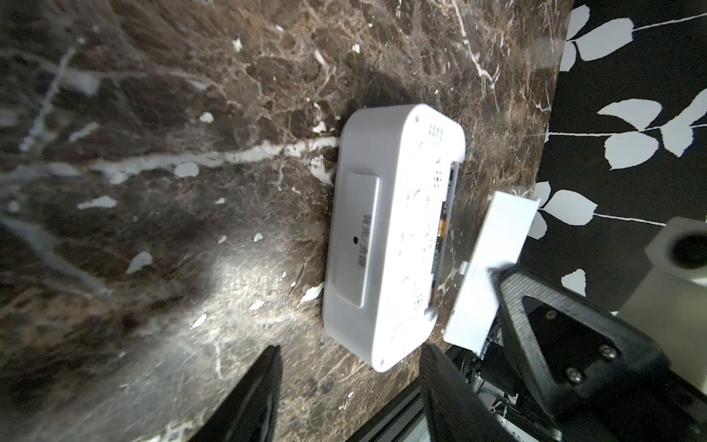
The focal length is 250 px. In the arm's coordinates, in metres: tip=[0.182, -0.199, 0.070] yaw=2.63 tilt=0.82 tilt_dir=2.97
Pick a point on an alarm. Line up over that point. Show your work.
Alarm: pixel (386, 230)
Going straight down, the gripper lands at: (272, 297)
Error right in the picture ~ 0.038 m
Error up in the picture ~ 0.037 m
Picture right, in the arm's axes = (cos(yaw), sin(yaw)) = (cos(2.63), sin(2.63)) = (-0.872, 0.490)
Picture up, in the arm's axes = (-sin(yaw), cos(yaw)) = (-0.490, -0.872)
Move = error right * picture right + error up * picture up = 0.038 * (-0.872, 0.490) + 0.037 * (-0.490, -0.872) = (-0.051, -0.014) m
Goal = tip + move = (0.182, -0.199) + (-0.051, -0.014) = (0.131, -0.213) m
Length of the move = sqrt((-0.051)**2 + (-0.014)**2) = 0.053 m
Lined up already (within 0.02 m)? 0.053 >= 0.02, so no
